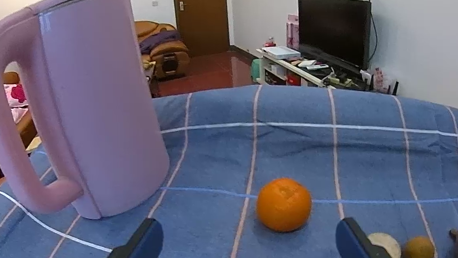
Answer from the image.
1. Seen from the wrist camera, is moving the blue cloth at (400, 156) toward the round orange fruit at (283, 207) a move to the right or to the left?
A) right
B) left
B
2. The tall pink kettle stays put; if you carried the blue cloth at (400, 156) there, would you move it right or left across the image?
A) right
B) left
B
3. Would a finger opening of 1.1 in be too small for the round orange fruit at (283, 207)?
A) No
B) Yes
B
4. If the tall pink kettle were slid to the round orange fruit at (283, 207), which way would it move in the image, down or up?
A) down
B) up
A
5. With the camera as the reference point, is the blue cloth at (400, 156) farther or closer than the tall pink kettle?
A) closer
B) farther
B
